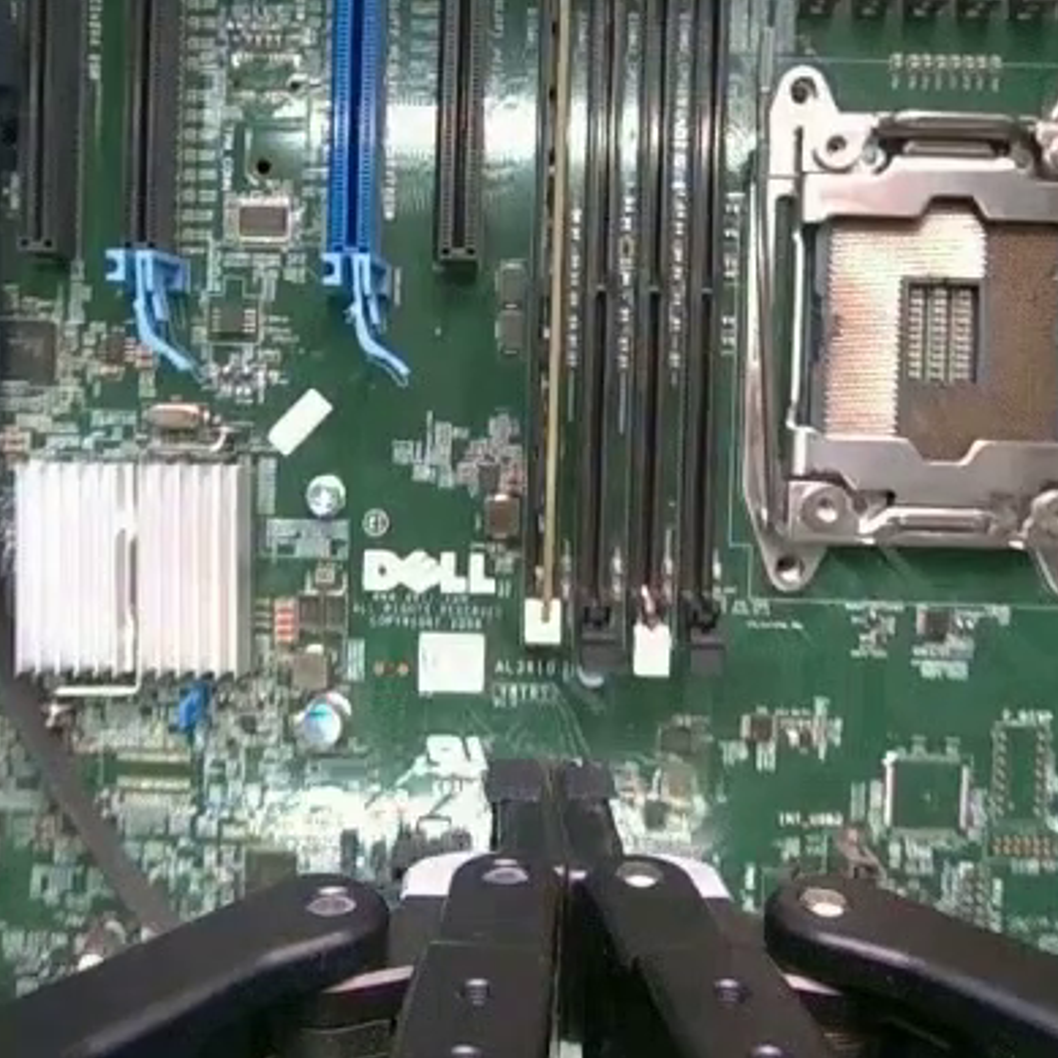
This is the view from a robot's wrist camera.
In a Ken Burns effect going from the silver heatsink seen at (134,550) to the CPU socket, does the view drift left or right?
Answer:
right
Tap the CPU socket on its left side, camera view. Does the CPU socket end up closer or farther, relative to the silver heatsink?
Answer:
farther
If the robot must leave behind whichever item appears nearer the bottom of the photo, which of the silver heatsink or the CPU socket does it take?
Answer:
the CPU socket
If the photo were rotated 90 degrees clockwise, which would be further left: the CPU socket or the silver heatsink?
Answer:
the silver heatsink
